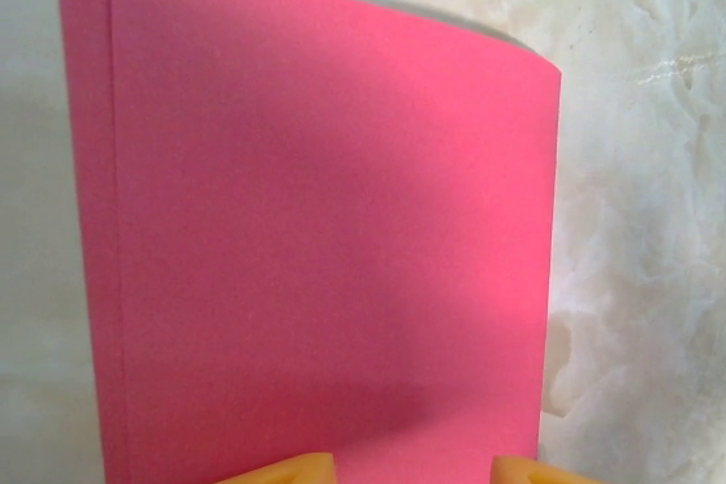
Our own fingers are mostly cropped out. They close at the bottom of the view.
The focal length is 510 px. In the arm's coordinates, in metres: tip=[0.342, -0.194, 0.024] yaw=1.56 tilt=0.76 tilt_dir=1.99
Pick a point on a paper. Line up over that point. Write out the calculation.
Paper: at (325, 236)
Spot straight below the gripper: (379, 459)
Error right in the picture: about -0.011 m
Error up in the picture: about 0.044 m
Picture right, in the arm's axes = (cos(yaw), sin(yaw)) = (cos(1.56), sin(1.56)) = (0.011, 1.000)
Picture up, in the arm's axes = (-sin(yaw), cos(yaw)) = (-1.000, 0.011)
Move = error right * picture right + error up * picture up = -0.011 * (0.011, 1.000) + 0.044 * (-1.000, 0.011) = (-0.044, -0.011) m
Goal = tip + move = (0.342, -0.194) + (-0.044, -0.011) = (0.298, -0.205) m
Distance to move = sqrt((-0.044)^2 + (-0.011)^2) = 0.045 m
Already lined up (within 0.02 m)? 0.045 >= 0.02, so no
